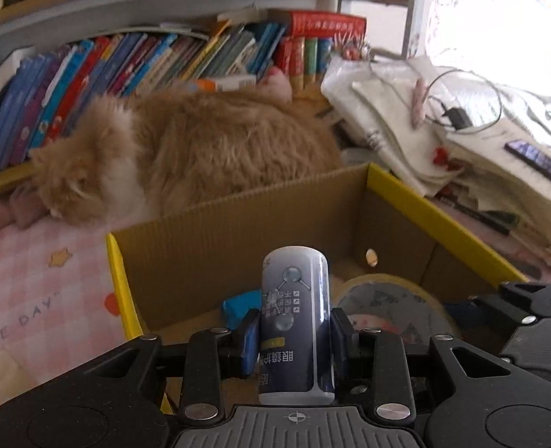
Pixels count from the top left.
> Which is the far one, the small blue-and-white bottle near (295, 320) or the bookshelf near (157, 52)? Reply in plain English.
Checking the small blue-and-white bottle near (295, 320) against the bookshelf near (157, 52), the farther from the camera turns out to be the bookshelf.
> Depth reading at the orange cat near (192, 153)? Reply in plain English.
Seen from the camera, the orange cat near (192, 153) lies at a depth of 35.3 centimeters.
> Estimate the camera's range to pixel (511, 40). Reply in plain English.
The camera sees pixel (511, 40) at a depth of 121.8 centimeters.
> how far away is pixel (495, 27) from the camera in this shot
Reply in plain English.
Seen from the camera, pixel (495, 27) lies at a depth of 112.4 centimeters.
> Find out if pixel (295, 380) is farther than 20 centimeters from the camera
no
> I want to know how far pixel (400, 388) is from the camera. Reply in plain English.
The camera depth at pixel (400, 388) is 6.5 centimeters.
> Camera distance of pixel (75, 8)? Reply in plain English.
The estimated depth of pixel (75, 8) from the camera is 40.9 centimeters.
